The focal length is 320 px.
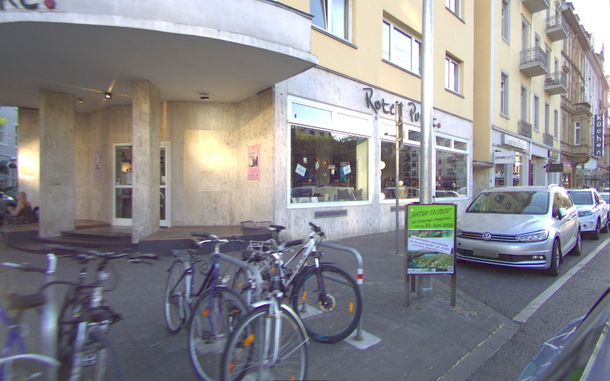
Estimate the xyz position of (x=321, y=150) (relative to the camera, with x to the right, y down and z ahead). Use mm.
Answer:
(1053, -1742, 15682)

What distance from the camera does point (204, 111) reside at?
8350mm

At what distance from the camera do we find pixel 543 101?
72.7ft

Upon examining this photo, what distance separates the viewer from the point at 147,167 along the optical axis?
6679mm

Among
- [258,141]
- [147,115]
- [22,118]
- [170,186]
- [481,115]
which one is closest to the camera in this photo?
[147,115]

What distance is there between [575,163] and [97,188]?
123 ft

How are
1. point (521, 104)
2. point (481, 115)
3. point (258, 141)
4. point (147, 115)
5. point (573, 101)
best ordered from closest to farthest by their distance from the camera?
point (147, 115) < point (258, 141) < point (481, 115) < point (521, 104) < point (573, 101)

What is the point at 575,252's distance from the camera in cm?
752

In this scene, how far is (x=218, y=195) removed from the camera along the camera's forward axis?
27.6 feet

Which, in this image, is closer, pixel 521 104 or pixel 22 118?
pixel 22 118

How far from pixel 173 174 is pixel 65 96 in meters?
3.02

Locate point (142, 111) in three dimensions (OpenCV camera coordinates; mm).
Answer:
(-3349, -1537, 6661)

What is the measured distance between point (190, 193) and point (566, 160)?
1228 inches

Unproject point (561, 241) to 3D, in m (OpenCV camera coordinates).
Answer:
(4.65, 0.94, 5.64)

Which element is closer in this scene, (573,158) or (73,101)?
(73,101)

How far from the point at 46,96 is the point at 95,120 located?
6.98 ft

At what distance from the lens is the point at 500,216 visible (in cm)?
615

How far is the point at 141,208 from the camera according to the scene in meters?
6.68

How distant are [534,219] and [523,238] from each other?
55 cm

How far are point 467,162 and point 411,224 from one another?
1204 centimetres

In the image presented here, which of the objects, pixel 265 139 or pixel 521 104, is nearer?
pixel 265 139

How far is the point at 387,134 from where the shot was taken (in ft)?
32.8

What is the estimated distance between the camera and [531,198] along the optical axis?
6.39m
